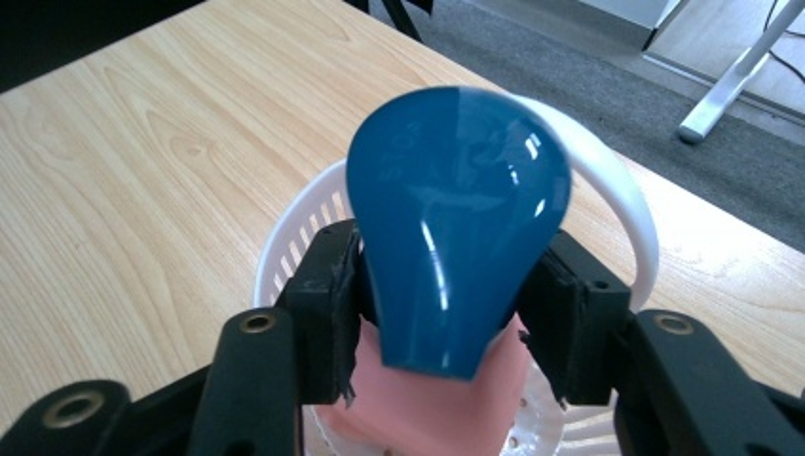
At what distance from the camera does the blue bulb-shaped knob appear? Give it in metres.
0.075
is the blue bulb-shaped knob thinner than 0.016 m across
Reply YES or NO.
NO
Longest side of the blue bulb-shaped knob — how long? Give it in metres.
0.055
